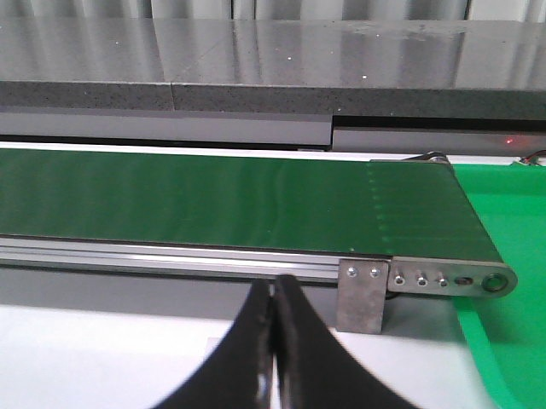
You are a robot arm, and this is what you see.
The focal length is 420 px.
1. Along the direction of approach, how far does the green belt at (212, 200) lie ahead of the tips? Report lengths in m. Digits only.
0.232
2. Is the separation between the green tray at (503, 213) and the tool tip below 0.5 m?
Yes
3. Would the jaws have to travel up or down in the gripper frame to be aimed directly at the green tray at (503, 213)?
down
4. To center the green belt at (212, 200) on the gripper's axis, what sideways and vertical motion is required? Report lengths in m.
left: 0.051 / down: 0.057
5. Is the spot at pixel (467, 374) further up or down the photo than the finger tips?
Down
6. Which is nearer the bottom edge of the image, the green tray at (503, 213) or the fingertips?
The fingertips
